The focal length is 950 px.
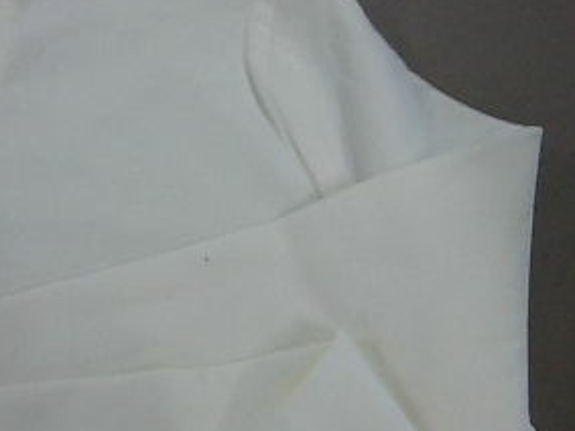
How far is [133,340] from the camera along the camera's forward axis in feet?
1.059

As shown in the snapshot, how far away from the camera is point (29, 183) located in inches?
13.45

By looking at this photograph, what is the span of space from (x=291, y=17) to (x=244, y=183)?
7.8 cm

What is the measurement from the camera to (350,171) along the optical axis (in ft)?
1.174

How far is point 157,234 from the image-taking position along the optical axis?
0.339 metres

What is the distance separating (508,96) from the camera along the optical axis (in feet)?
1.240

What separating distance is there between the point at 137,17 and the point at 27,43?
43 millimetres

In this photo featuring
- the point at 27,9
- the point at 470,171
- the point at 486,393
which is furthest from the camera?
the point at 27,9

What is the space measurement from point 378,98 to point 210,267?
0.318 feet

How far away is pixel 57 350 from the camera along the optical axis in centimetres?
31.9

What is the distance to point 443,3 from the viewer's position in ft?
1.293

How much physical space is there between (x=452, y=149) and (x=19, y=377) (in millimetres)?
177

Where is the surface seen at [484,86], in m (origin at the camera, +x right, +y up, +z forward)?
(0.080, 0.052, 0.378)

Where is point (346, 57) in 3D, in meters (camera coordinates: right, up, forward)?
(0.024, 0.063, 0.377)

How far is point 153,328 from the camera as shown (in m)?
0.325

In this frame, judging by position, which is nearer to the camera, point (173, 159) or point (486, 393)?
point (486, 393)

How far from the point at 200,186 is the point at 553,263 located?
13.5cm

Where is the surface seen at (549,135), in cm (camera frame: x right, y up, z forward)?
(10.5, 3.2, 37.3)

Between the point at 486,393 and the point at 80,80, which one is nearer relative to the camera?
the point at 486,393

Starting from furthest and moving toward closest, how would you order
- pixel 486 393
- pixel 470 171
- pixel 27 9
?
1. pixel 27 9
2. pixel 470 171
3. pixel 486 393

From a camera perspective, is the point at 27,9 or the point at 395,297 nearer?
the point at 395,297

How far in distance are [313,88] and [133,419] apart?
0.142 metres

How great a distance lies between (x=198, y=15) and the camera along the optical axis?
0.378 meters
